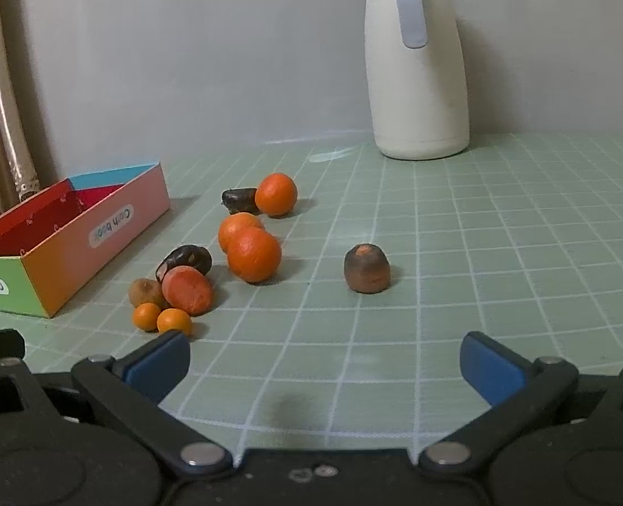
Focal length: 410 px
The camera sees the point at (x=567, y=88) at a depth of 499 millimeters.
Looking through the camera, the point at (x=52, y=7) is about 626 millimeters away.
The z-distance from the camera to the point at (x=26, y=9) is 637 millimeters.
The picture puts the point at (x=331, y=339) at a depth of 225 millimeters.
